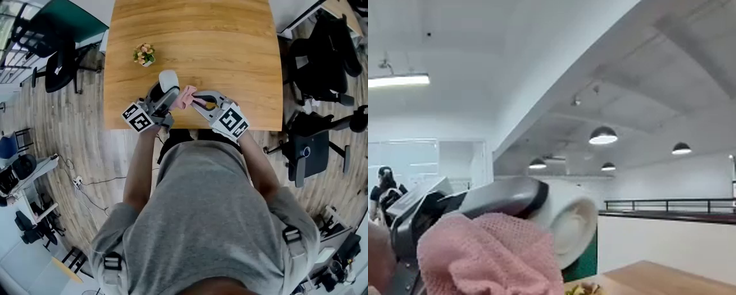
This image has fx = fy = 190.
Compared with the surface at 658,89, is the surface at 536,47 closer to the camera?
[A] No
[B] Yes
B
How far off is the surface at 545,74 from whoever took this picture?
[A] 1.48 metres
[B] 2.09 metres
B
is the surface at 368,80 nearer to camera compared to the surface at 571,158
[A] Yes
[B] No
A
